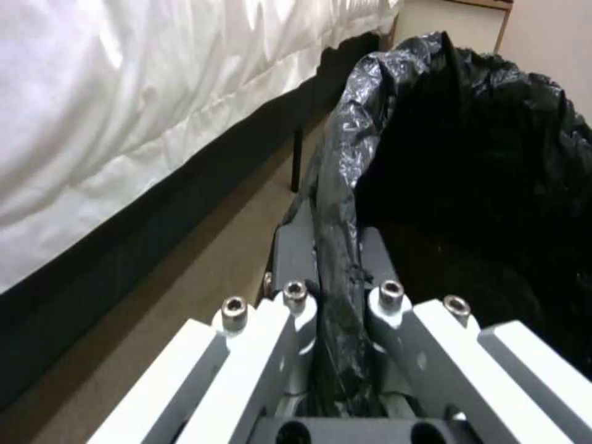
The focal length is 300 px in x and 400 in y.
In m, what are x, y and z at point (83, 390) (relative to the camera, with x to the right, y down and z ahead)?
(-0.339, 0.204, 0.474)

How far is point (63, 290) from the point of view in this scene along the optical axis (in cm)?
28.2

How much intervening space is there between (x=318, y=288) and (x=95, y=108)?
21.6cm

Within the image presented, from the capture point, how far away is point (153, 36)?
253 mm

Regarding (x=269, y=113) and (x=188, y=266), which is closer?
(x=269, y=113)

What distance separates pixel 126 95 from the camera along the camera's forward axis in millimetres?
243

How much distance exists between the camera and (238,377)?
66 millimetres

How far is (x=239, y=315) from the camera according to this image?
8.3cm

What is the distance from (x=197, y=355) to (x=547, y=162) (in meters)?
0.213

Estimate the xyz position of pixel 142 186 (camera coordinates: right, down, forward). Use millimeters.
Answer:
(-153, -25, 299)

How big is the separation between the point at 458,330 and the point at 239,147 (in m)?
0.476

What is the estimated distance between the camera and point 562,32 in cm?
129.3

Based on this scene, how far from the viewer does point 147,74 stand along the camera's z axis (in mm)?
257

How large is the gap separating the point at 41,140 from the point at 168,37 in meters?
0.124

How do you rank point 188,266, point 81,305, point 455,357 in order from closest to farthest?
point 455,357 → point 81,305 → point 188,266

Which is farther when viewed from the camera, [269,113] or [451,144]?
[269,113]

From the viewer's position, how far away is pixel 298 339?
3.39 inches

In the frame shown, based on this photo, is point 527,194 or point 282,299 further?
point 527,194

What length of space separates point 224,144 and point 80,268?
23.8cm

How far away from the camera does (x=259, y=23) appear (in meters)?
0.388

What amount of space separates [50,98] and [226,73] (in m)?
0.208

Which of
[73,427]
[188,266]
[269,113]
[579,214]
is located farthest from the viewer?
[188,266]

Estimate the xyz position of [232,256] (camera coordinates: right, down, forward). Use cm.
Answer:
(-15.1, 6.4, 71.3)
